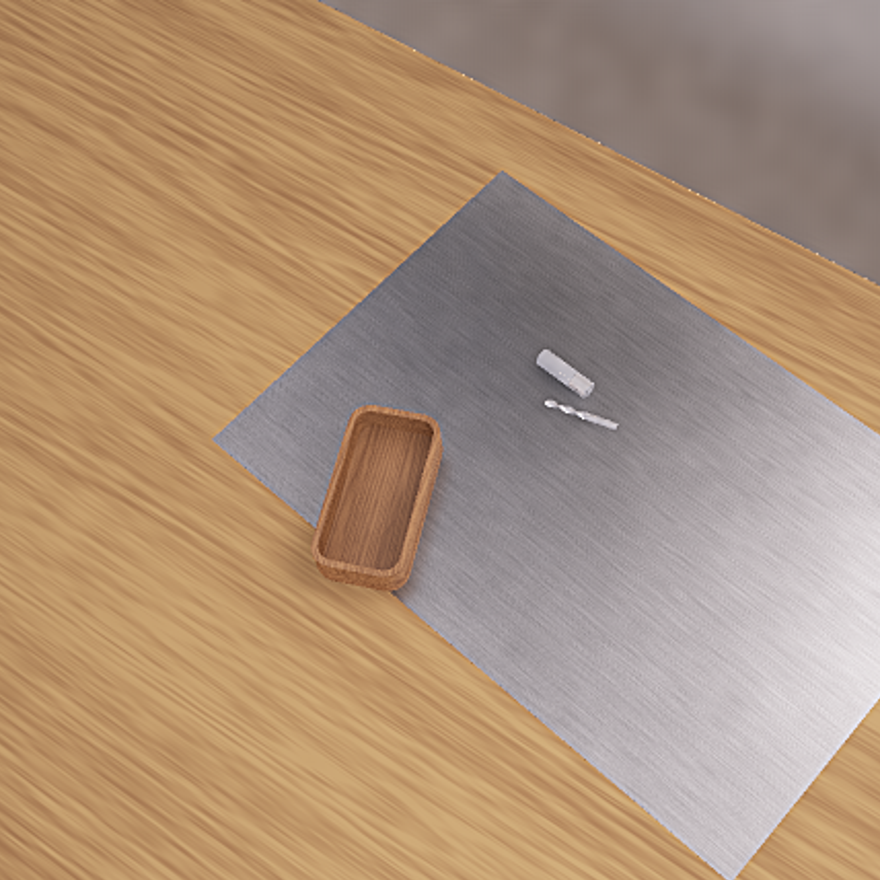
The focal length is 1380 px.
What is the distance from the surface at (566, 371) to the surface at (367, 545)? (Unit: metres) 0.213
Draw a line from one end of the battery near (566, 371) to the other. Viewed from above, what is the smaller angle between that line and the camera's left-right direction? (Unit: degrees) 43
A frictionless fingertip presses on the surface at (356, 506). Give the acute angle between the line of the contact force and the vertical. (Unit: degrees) 0
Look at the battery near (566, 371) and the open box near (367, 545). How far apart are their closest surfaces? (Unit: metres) 0.102
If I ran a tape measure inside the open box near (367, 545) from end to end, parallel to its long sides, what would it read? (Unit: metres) 0.128
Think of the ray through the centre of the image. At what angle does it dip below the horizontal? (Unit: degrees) 63
